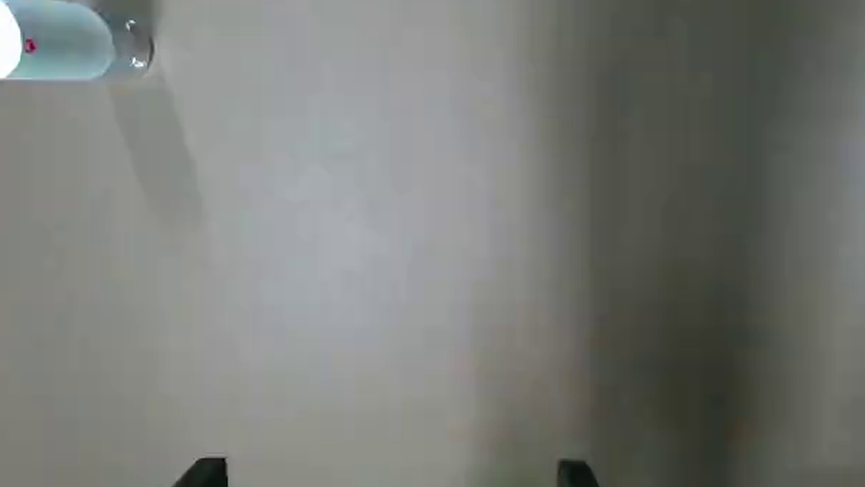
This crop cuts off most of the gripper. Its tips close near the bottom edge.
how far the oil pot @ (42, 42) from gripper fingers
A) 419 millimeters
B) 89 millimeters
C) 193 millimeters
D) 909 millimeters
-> A
